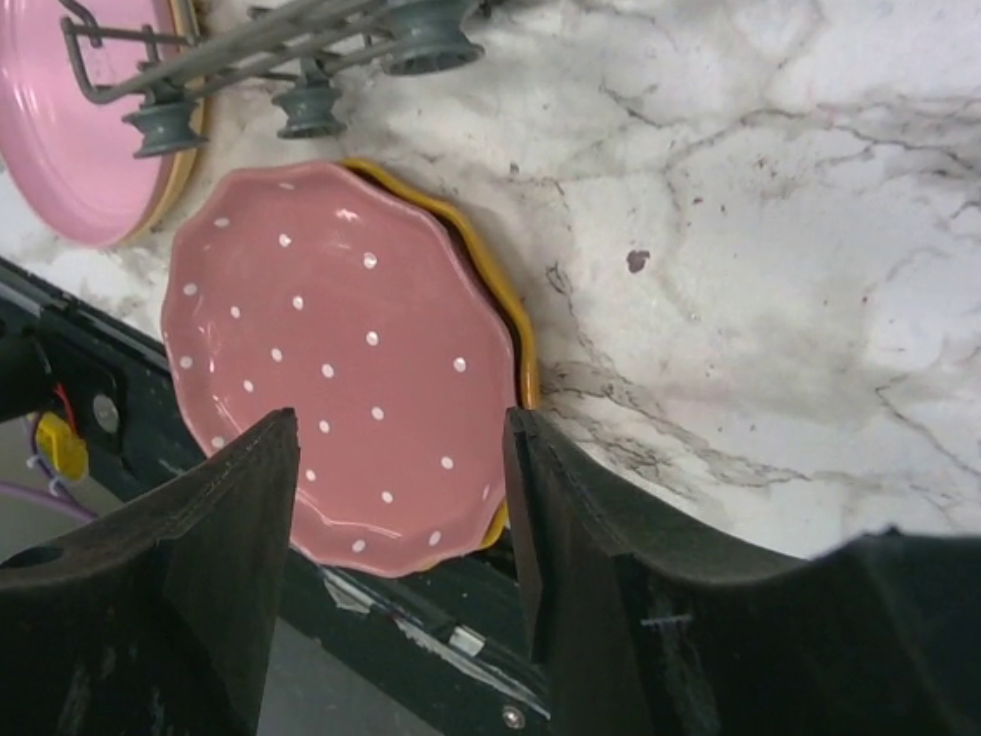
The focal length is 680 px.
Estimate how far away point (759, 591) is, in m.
0.04
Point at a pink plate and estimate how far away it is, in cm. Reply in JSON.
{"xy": [323, 297], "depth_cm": 30.8}
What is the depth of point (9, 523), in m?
0.66
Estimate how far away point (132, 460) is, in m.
0.49
